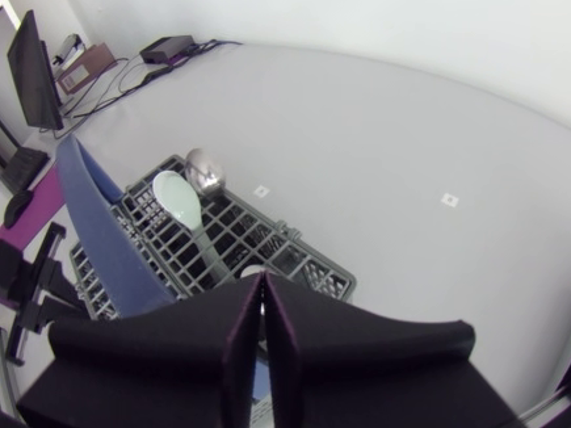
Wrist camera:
In this image, is the utensil near 204,170 narrower than 4.4 centimetres?
a. Yes b. No
a
Where along the depth axis is the utensil near 204,170, counting from the camera?
a. 4.8 centimetres b. 10.0 centimetres c. 21.0 centimetres
c
how long the utensil near 204,170 is?
a. 3.5 centimetres b. 5.6 centimetres
a
Between the utensil near 204,170 and the spoon near 175,193, what's the distance?
a. 5.0 centimetres b. 2.7 centimetres c. 1.4 centimetres d. 9.2 centimetres
b
